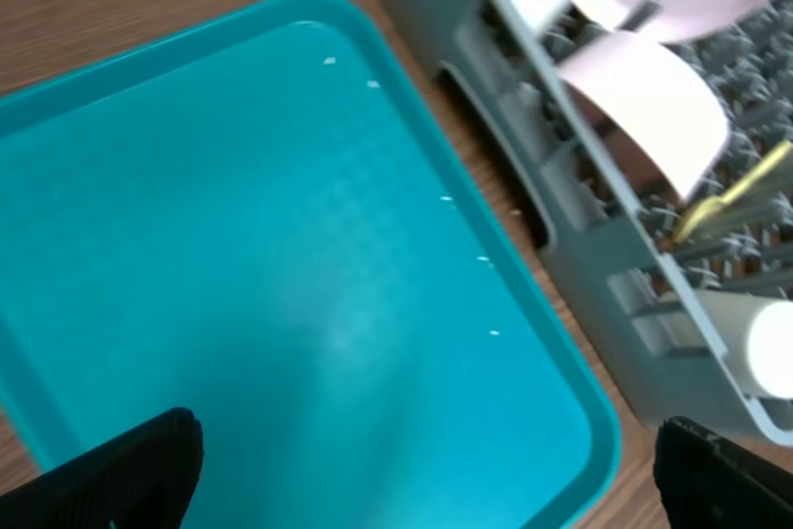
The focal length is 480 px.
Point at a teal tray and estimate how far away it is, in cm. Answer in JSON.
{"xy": [241, 262], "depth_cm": 30.4}
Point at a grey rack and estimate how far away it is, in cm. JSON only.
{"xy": [607, 263], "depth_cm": 30.5}
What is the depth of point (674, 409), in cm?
31.9
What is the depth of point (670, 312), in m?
0.284
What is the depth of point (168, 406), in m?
0.281
